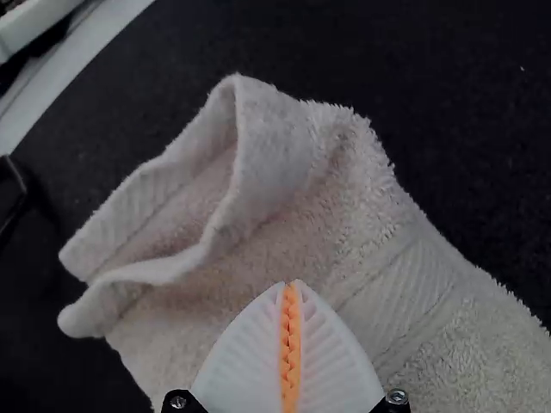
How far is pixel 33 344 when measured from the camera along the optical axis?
26.6 cm

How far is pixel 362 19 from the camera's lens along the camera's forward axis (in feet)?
0.76

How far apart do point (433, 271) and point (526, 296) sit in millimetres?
39

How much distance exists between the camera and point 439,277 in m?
0.13

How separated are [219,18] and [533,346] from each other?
0.28 m

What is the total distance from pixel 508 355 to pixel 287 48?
0.20 m

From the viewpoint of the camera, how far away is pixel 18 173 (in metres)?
0.35

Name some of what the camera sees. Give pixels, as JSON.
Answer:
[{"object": "towel", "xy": [259, 202]}]

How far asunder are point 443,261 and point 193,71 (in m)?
0.22

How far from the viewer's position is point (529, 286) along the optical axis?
135 millimetres

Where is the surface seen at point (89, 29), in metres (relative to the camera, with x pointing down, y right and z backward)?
(-0.220, -0.228, -0.478)

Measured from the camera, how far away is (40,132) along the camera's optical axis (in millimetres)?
399

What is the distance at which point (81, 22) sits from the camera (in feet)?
1.70

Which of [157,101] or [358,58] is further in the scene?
[157,101]

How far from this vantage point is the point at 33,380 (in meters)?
0.25

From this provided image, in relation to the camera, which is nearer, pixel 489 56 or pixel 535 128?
pixel 535 128

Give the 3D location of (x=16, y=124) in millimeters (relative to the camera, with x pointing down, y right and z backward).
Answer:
(-110, -321, -481)

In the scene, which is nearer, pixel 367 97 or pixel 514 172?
pixel 514 172
